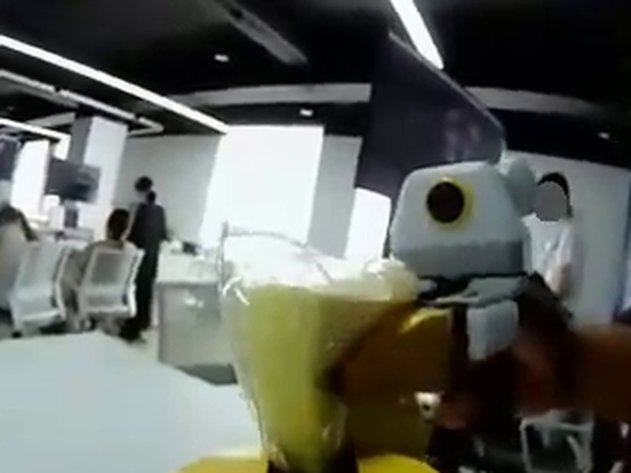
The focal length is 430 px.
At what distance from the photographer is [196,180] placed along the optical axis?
4.686 metres

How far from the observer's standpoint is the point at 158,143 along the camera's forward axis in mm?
4959

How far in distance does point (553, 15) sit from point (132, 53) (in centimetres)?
346.1

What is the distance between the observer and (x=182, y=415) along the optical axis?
2.408 ft

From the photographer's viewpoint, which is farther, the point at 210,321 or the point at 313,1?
the point at 313,1

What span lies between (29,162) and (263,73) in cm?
320.2

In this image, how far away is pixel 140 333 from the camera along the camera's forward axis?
2984mm

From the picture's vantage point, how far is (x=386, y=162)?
2.705 ft

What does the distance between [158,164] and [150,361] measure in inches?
172.75

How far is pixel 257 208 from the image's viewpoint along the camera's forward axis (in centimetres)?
445.9

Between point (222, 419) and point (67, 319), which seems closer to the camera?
point (222, 419)

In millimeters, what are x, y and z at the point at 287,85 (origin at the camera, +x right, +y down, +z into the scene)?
(-249, -1343, 3629)

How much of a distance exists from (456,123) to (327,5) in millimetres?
1999

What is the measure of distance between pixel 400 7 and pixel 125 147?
4.380 m

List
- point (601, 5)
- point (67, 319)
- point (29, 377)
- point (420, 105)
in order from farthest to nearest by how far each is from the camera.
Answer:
point (67, 319) > point (601, 5) > point (420, 105) > point (29, 377)

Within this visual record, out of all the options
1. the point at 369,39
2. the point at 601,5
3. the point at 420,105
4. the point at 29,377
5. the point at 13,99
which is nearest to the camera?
the point at 29,377

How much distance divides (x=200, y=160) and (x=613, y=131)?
4.133 meters

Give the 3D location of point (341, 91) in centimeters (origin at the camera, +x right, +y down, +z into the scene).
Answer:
(22.2, -122.3, 345.8)

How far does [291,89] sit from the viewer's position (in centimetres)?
362.6

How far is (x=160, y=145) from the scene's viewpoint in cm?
494.0

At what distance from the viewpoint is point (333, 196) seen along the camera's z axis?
4.197 m

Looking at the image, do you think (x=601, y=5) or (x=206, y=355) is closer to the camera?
(x=206, y=355)

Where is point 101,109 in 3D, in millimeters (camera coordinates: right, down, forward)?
(-2636, -1574, 4642)
